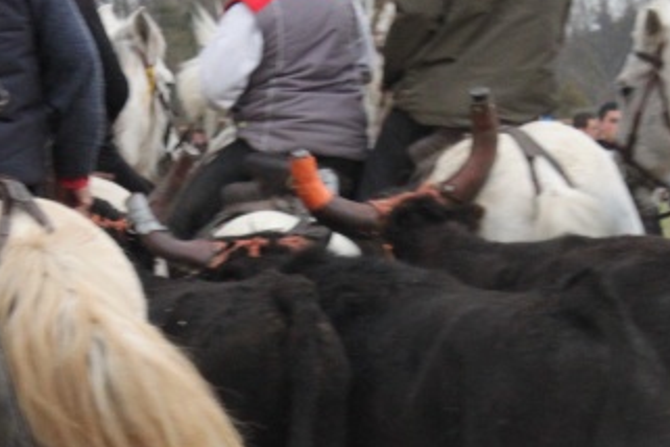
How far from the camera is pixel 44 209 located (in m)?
11.1

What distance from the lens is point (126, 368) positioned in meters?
9.56

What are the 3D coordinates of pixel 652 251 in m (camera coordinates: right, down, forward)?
(1.12, 0.10, 15.13)

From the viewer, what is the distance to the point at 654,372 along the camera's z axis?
545 inches

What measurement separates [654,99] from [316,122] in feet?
8.26

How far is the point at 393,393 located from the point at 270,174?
3569 millimetres

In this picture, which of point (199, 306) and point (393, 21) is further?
point (393, 21)

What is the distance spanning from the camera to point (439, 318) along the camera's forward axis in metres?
15.0

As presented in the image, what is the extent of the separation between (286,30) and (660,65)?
288cm

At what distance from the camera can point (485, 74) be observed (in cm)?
1944

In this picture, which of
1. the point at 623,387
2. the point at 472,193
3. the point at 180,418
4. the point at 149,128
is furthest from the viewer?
the point at 149,128

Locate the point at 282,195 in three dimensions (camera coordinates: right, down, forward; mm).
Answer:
(-229, -123, 18696)

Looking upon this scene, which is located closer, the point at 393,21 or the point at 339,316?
the point at 339,316

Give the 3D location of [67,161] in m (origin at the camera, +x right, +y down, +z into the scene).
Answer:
(-0.80, -0.19, 12.85)

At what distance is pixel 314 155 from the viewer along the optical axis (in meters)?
19.2

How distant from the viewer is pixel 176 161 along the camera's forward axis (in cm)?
2056

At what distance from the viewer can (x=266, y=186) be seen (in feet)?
61.2

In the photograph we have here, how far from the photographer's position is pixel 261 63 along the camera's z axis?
1865 cm

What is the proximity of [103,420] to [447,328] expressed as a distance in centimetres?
540

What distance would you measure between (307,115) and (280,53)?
1.49 feet

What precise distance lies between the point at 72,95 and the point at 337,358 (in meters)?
2.73

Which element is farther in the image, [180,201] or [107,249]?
[180,201]

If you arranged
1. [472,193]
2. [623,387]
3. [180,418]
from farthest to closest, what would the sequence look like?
[472,193] > [623,387] > [180,418]
